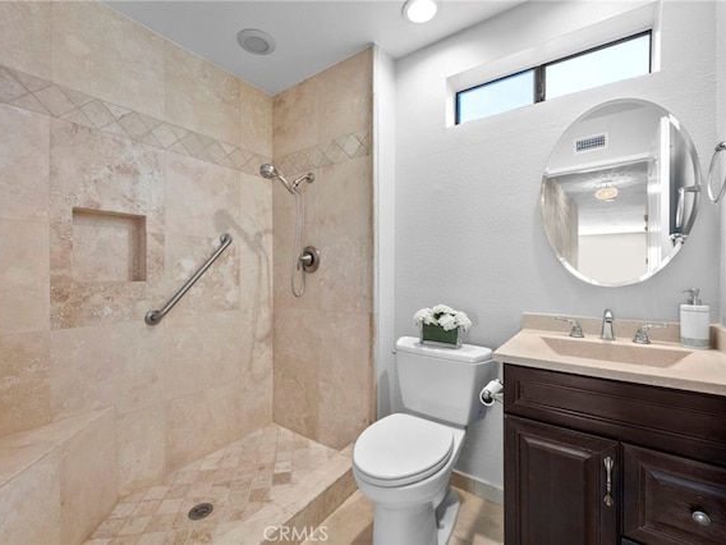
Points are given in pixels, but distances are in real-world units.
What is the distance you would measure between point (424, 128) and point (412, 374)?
1.33 metres

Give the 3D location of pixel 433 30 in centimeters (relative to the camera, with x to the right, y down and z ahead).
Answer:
(36, -126, 175)

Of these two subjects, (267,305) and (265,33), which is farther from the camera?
(267,305)

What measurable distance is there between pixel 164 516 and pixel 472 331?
1666 millimetres

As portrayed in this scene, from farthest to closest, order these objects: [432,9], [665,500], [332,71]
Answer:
[332,71], [432,9], [665,500]

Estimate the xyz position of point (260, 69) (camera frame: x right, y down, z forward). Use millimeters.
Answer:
(-640, -1251, 2061)

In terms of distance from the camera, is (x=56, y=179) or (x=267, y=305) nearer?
(x=56, y=179)

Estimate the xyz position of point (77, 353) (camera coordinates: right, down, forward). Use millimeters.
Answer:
(-1294, 367, 1492)

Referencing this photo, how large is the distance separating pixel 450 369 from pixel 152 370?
1.51 meters

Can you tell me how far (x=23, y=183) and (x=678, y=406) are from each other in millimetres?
2360

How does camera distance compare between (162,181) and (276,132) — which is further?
(276,132)

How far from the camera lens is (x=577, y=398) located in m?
1.03

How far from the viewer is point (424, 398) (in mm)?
1587

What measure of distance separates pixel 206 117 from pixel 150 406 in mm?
1648

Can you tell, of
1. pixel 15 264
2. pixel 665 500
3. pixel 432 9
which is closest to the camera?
pixel 665 500

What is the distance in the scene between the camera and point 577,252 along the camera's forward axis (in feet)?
4.88

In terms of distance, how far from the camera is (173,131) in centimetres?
183

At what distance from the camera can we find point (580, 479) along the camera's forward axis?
102cm

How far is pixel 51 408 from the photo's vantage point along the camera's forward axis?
142cm

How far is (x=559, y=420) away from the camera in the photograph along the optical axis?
106 centimetres

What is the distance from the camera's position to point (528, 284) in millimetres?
1593

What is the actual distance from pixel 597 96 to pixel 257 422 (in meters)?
2.59

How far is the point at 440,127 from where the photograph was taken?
72.3 inches
